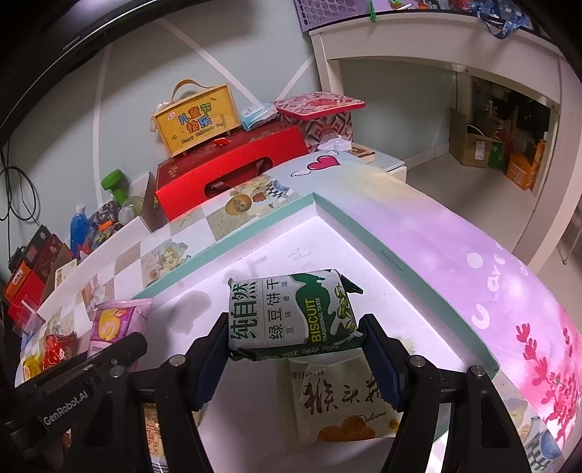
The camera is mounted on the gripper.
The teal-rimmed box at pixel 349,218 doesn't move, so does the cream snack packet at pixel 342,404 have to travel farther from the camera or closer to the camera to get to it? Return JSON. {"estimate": "farther"}
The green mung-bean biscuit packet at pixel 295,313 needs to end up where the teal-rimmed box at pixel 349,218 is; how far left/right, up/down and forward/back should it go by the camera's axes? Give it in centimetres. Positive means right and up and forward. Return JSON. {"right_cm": 4.9, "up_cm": 6.1, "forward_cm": 8.9}
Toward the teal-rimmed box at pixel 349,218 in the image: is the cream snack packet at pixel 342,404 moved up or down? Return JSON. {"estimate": "up"}
